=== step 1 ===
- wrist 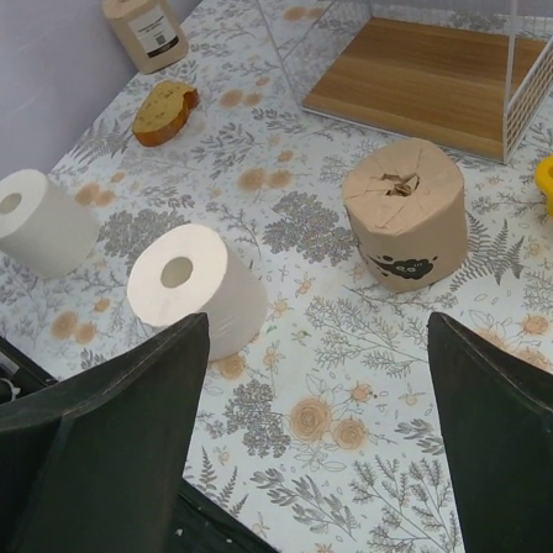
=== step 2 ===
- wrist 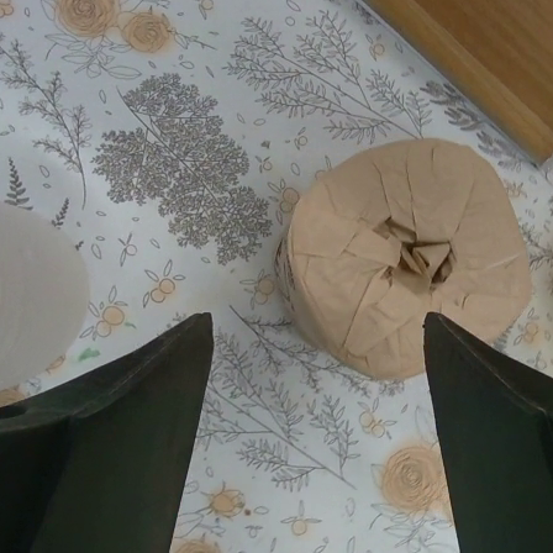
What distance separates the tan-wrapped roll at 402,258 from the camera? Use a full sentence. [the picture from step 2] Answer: From the lens, the tan-wrapped roll at 402,258 is about 213 millimeters away.
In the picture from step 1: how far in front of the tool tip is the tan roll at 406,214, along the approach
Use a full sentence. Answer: The axial distance from the jaws to the tan roll at 406,214 is 215 millimeters.
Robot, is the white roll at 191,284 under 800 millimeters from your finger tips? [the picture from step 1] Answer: yes
